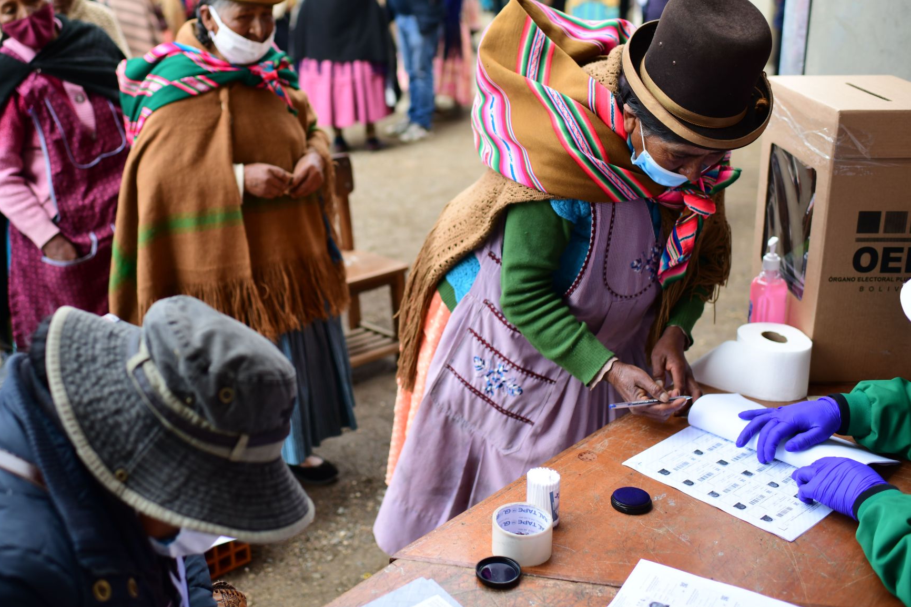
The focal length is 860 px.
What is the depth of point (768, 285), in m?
2.121
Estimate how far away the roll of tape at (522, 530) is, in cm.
142.3
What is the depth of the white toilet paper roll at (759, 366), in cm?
190.7
